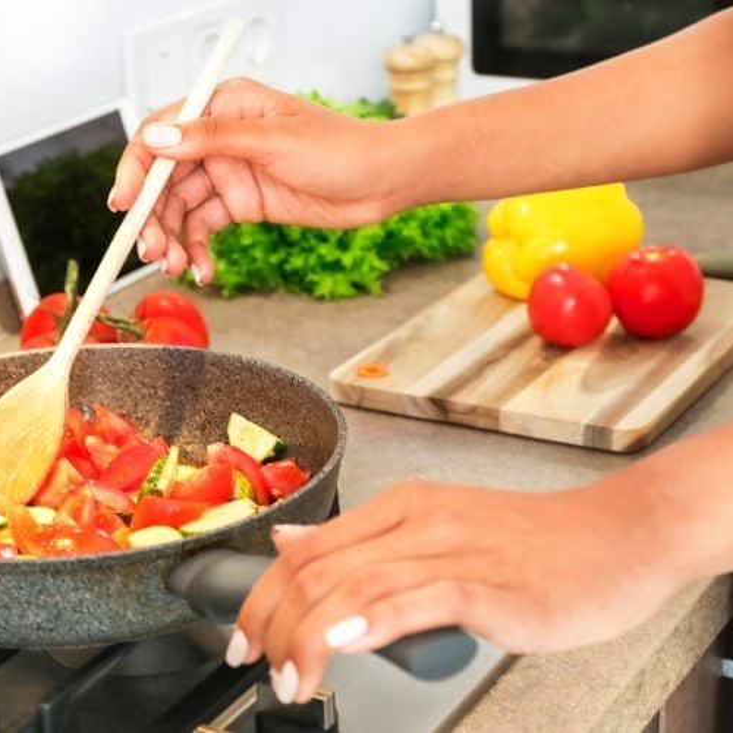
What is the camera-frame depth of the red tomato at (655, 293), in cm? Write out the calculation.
Edges: (605, 287), (705, 287)
True size parallel to the image plane ~ 8.4 cm
Size in pixels = 705 - 605 = 100 px
Focal length ~ 1660 px
Depth = focal length * true size / size in pixels = 1660 * 8.4 / 100 = 139.4 cm
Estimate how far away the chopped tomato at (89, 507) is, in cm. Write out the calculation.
Edges: (59, 509), (127, 529)
True size parallel to the image plane ~ 4.3 cm
Size in pixels = sqrt((127 - 59)**2 + (529 - 509)**2) = 71 px
Depth = focal length * true size / size in pixels = 1660 * 4.3 / 71 = 100.5 cm
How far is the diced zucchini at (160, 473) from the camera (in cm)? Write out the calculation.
Edges: (178, 446), (149, 494)
True size parallel to the image plane ~ 3.5 cm
Size in pixels = sqrt((178 - 149)**2 + (494 - 446)**2) = 56 px
Depth = focal length * true size / size in pixels = 1660 * 3.5 / 56 = 103.8 cm
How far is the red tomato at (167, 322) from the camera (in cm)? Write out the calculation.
Edges: (134, 318), (204, 318)
True size parallel to the image plane ~ 5.9 cm
Size in pixels = 204 - 134 = 70 px
Depth = focal length * true size / size in pixels = 1660 * 5.9 / 70 = 139.9 cm
